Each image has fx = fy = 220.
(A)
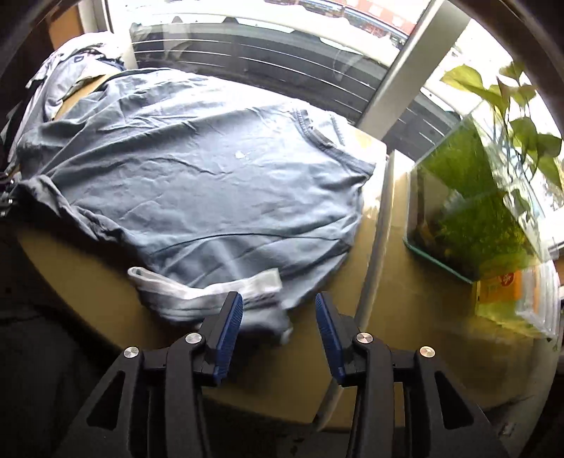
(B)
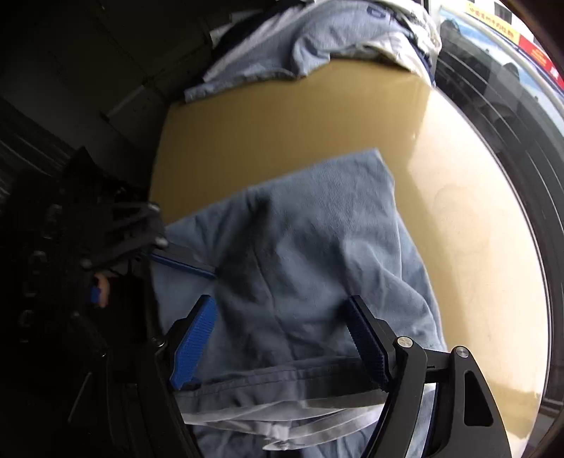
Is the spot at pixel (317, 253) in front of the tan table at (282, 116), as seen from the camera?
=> Yes.
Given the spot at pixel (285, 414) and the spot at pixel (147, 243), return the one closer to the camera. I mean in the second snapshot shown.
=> The spot at pixel (285, 414).
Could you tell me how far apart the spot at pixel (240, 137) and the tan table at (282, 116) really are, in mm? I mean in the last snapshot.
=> 57 millimeters.
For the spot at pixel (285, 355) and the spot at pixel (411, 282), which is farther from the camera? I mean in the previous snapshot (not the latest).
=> The spot at pixel (411, 282).
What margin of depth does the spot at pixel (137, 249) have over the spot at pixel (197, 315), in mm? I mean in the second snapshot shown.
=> 27 millimeters.
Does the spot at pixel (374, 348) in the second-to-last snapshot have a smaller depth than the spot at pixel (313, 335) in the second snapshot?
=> Yes.
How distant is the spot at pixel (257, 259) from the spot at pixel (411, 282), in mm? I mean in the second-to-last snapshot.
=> 180 millimeters.
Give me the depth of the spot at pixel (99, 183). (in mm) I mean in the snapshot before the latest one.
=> 184 millimeters.
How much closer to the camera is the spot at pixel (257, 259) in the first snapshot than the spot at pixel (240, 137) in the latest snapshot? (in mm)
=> 50 millimeters.
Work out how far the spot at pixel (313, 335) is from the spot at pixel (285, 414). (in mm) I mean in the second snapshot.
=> 55 millimeters.
